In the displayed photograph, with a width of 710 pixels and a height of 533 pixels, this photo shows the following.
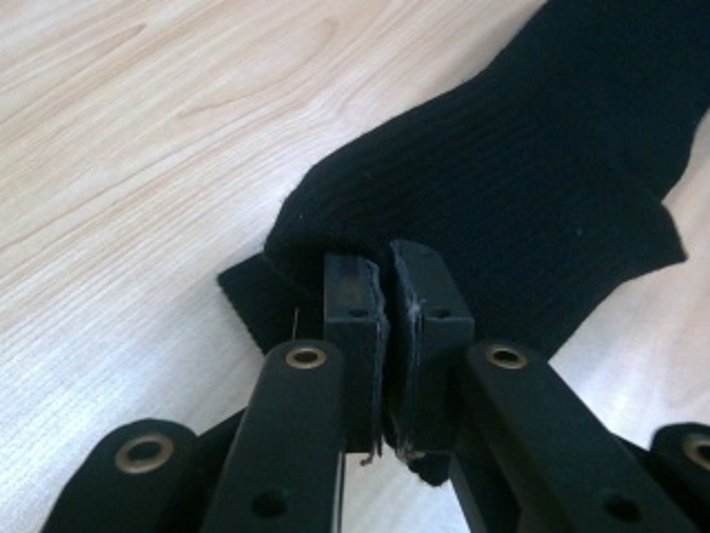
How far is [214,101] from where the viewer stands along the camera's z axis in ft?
0.714

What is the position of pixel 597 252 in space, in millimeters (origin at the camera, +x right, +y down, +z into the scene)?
(83, -5, 169)

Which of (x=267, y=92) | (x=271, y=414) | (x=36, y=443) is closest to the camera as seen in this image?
(x=271, y=414)

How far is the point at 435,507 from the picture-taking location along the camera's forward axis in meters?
0.156

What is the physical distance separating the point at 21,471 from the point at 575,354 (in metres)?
0.195

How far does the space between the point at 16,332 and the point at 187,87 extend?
127 mm

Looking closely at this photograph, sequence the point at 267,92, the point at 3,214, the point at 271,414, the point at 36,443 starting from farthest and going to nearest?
1. the point at 267,92
2. the point at 3,214
3. the point at 36,443
4. the point at 271,414

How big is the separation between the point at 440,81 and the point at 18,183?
195 mm

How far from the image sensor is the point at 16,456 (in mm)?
146

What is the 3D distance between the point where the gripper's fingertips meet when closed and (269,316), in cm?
6.4

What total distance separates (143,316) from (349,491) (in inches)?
3.69

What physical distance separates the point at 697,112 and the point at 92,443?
281mm

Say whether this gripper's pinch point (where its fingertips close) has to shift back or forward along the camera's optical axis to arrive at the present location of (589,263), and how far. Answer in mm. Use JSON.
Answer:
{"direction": "forward", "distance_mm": 53}

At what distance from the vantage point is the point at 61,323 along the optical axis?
16.6 centimetres

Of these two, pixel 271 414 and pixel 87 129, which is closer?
pixel 271 414

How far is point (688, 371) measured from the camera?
18.8 centimetres

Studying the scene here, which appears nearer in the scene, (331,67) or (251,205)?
(251,205)

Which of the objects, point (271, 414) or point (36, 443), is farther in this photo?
point (36, 443)

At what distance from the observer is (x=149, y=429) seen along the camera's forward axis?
2.40 inches

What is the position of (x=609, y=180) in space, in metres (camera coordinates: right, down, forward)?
(0.094, -0.032, 0.182)

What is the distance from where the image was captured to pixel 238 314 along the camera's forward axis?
16.9 cm

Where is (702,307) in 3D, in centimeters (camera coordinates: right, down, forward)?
(14.1, 1.7, 20.2)

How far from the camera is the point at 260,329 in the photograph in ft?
0.545

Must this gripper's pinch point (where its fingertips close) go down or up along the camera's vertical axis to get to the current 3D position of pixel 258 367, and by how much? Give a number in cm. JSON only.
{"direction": "down", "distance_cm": 2.8}

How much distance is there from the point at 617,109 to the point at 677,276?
0.074m

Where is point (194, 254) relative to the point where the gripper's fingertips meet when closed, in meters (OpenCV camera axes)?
(-0.067, -0.012, 0.070)

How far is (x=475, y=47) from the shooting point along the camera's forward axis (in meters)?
0.254
